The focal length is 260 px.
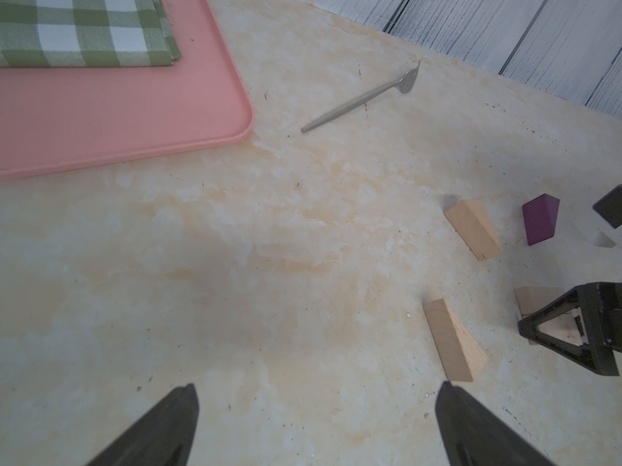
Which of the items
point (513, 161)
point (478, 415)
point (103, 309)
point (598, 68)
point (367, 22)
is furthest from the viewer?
point (598, 68)

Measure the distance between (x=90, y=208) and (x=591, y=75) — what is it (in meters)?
0.787

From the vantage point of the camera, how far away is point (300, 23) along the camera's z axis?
0.355 m

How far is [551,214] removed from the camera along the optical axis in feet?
1.042

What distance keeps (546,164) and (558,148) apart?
6.3 cm

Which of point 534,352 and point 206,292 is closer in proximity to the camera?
point 206,292

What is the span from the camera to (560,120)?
483mm

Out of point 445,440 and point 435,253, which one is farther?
point 435,253

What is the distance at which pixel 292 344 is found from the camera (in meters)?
0.202

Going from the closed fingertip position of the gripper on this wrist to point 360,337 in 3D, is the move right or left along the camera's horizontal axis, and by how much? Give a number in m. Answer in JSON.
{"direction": "right", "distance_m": 0.043}

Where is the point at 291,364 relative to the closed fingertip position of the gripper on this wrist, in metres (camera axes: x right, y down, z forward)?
(-0.014, 0.040, 0.103)

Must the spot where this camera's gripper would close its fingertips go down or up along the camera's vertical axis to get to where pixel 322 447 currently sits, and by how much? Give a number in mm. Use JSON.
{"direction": "down", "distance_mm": 90}

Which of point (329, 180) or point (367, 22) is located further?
point (367, 22)

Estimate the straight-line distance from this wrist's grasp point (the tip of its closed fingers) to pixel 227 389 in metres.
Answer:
0.113

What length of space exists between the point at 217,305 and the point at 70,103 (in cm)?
19.9

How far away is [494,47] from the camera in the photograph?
0.464m

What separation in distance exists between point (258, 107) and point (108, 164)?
0.480 feet

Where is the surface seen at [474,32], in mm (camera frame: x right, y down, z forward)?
(269, -310, 448)

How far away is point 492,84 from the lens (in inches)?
17.85

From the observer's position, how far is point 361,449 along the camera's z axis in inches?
7.41

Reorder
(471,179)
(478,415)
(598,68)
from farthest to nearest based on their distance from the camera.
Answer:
(598,68), (471,179), (478,415)

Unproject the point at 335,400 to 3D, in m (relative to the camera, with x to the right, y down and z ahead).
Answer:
(0.019, 0.121, 0.196)

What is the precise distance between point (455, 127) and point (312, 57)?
0.215 meters

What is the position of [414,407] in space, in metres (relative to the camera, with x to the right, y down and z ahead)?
(0.085, 0.135, 0.212)

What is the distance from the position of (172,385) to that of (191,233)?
103 mm

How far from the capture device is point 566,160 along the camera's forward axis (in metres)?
0.434

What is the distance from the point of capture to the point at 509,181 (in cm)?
36.6
